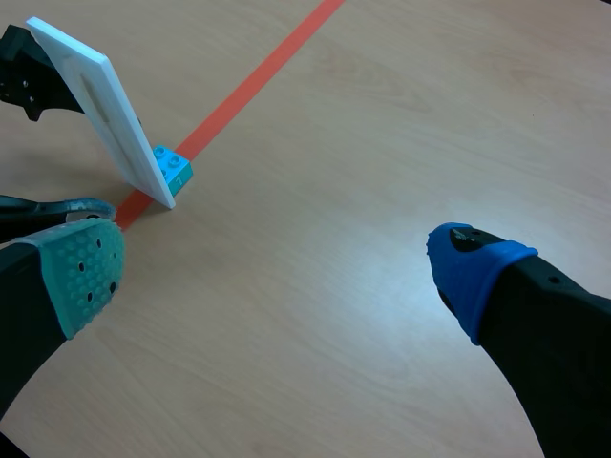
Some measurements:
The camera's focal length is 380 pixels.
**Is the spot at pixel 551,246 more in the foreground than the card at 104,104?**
no

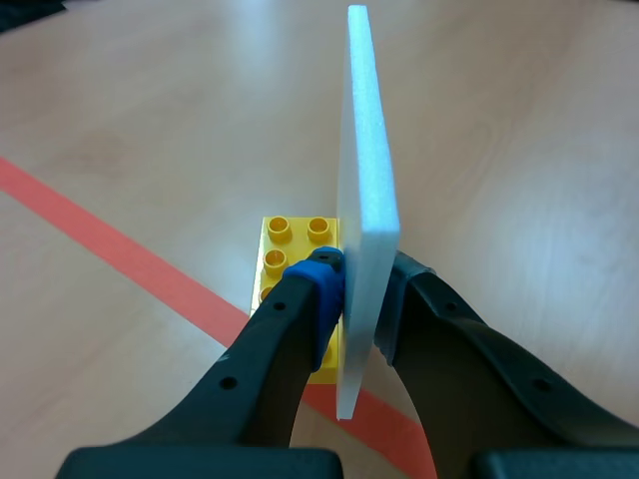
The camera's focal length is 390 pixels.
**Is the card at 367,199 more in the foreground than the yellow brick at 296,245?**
yes

